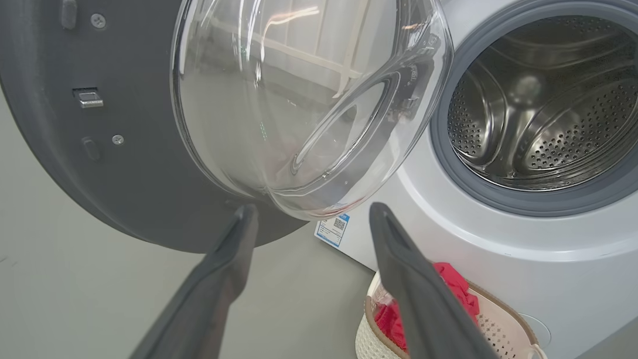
Given the drum at (548, 107) and the basket at (383, 354), return the one farther from the camera. -> the drum
Please compute the straight-line distance between the washing machine door at (113, 183) and the small sticker at (332, 230). -> 22.7in
Which has the larger distance to the camera, the small sticker at (332, 230) or pixel (310, 306)? -> the small sticker at (332, 230)
what depth is the washing machine door at (113, 183) at -> 8.3in
Is it more than 52in from the camera to pixel (88, 255)? (yes/no) -> no
Tell me the distance from the viewpoint to pixel (87, 305). -> 19.9in
Distance of pixel (288, 329) from the lens? -> 22.6in
